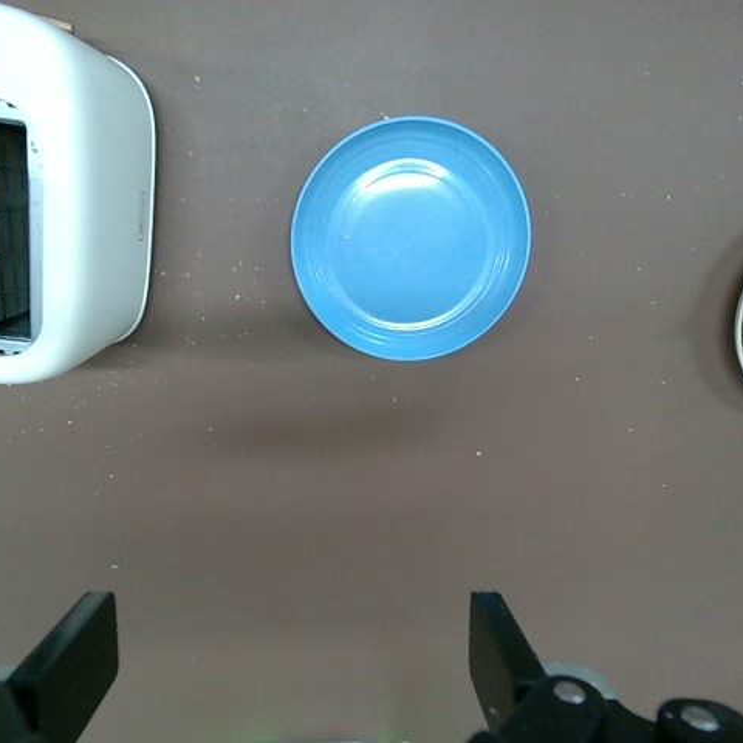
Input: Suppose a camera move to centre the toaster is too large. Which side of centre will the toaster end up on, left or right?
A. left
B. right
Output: B
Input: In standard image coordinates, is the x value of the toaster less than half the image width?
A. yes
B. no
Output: A
